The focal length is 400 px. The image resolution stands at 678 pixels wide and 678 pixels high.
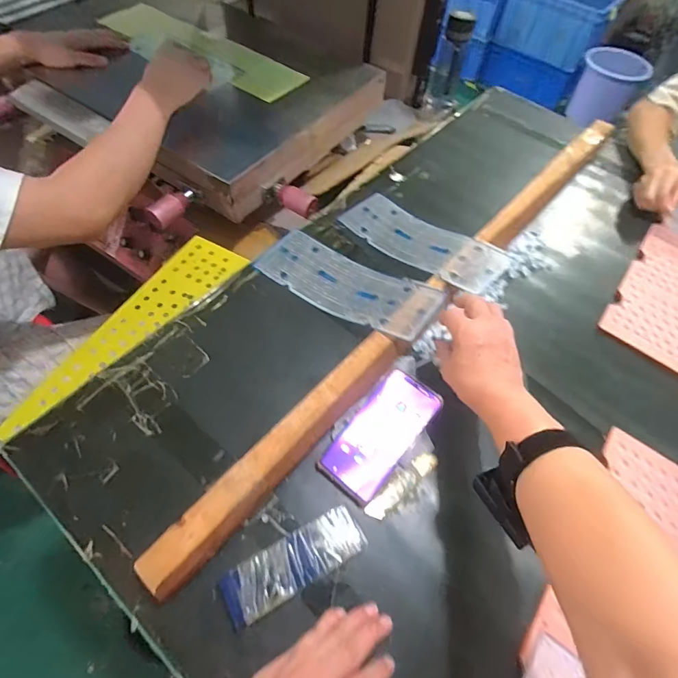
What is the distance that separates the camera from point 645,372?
54.9 centimetres

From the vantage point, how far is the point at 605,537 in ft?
0.798

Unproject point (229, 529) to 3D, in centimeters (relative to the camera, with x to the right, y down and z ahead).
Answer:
(-11.0, 19.1, 39.9)

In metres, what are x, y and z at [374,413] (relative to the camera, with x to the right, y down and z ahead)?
(0.043, 0.091, 0.490)

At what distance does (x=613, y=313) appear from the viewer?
602 mm

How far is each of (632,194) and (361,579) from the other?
32.41 inches

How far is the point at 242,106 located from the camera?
2.785 feet

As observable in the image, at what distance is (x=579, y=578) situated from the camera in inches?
10.09

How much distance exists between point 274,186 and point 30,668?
124.0cm

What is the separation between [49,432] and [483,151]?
901 millimetres

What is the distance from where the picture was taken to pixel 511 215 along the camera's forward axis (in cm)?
65.8

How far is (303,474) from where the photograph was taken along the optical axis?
462mm

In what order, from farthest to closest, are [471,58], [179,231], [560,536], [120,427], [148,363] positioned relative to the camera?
[471,58]
[179,231]
[148,363]
[120,427]
[560,536]

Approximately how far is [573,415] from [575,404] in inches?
0.69

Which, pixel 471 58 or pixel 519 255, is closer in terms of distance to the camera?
pixel 519 255

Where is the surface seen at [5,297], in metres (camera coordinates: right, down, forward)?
(-0.763, -0.095, 0.912)

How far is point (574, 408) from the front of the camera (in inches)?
20.57

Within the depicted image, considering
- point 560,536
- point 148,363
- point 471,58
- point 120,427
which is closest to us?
point 560,536

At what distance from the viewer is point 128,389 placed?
493 millimetres

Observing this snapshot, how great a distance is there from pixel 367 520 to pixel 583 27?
2.515 meters

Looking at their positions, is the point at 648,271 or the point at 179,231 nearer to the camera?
the point at 648,271

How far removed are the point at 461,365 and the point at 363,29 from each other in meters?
0.952

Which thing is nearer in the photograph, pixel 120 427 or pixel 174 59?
pixel 120 427
